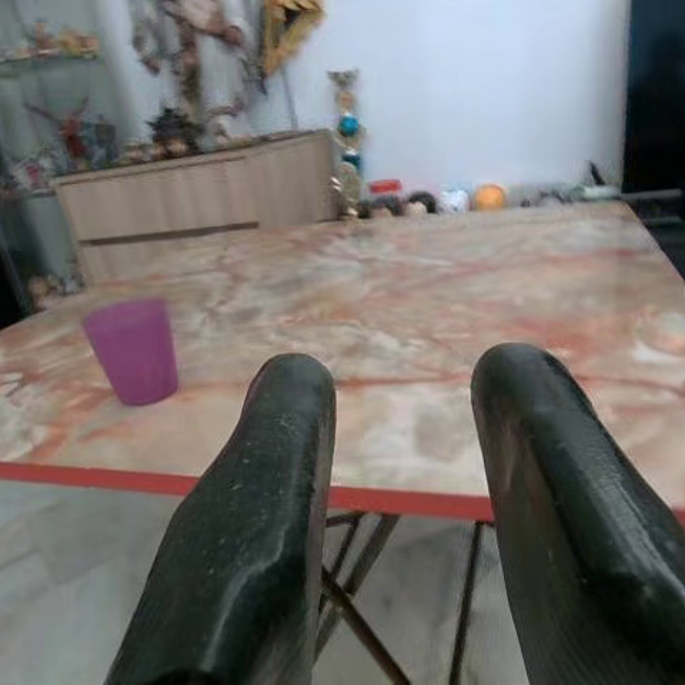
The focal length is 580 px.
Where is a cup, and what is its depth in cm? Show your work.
Pixel: (133, 351)
Edge pixels: (99, 360), (173, 345)
Size in the image = √((173 - 99)² + (360 - 345)²) = 76 px
Real size ≈ 6.1 cm
Depth = focal length × real size / size in the image = 580 × 6.1 / 76 = 46.6 cm
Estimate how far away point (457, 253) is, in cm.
85.3
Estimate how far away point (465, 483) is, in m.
0.349
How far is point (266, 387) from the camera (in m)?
0.093
